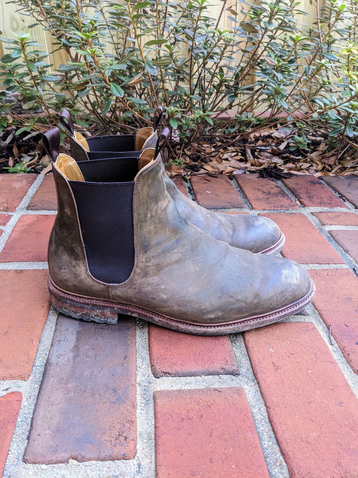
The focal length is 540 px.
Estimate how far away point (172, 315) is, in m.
0.602
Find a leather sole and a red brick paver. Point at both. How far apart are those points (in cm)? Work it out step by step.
Leather sole: pixel (112, 311), depth ≈ 61.5 cm
Red brick paver: pixel (87, 395), depth ≈ 54.0 cm
Difference in the image plane ≈ 7.5 cm
Depth difference = 61.5 − 54.0 = 7.5 cm
Total distance = √(difference in the image plane² + depth difference²) = √(7.5² + 7.5²) = 10.6 cm
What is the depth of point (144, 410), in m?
0.531
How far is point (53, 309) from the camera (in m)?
0.647
